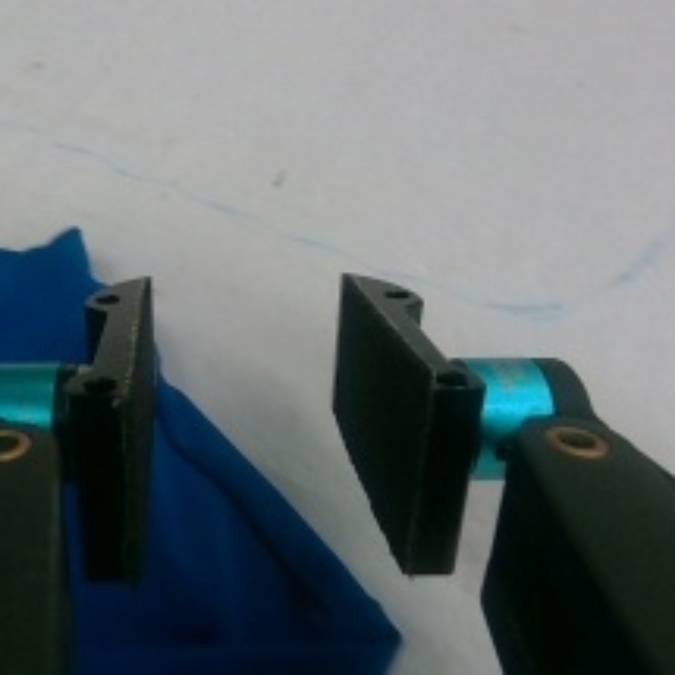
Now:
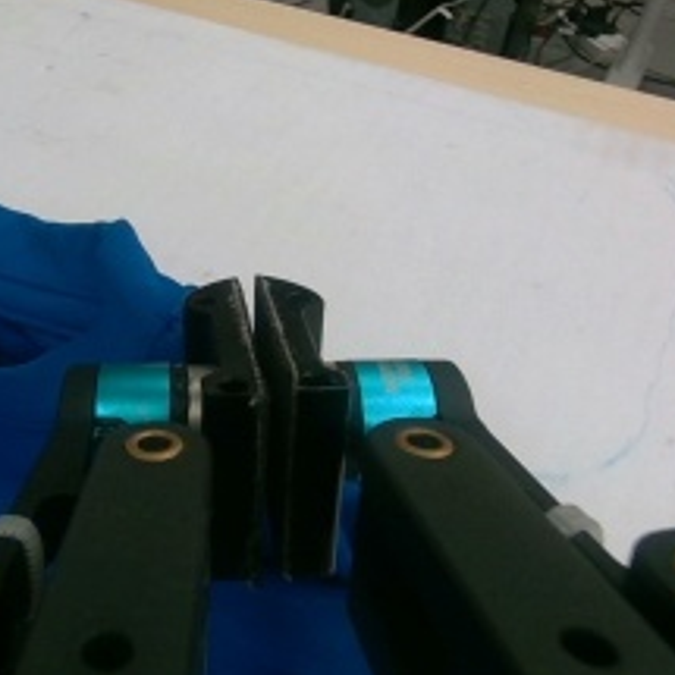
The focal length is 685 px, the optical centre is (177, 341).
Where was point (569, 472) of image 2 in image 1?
[563, 300]
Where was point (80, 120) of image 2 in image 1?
out of view
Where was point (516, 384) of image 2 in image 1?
[483, 174]
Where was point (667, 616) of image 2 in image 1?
on the gripper
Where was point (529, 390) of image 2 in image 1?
[502, 182]
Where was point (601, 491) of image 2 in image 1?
[609, 318]
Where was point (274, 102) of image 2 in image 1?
out of view
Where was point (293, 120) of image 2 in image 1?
out of view
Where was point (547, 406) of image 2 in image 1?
[530, 202]
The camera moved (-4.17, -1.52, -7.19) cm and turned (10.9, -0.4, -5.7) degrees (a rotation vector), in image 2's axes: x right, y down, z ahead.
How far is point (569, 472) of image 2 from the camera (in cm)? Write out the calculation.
Same point in image 1: (563, 300)
Lens distortion: small
Corrected for the turn = (563, 300) rotated by (-10.9, 0.4, 5.7) degrees = (570, 470)
Shift in y = 470 - 472 = -2 px, too small to triangulate
Depth: about 20.0 cm
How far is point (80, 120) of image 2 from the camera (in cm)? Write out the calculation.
Same point in image 1: out of view, so can't triangulate
Depth: about 34.4 cm
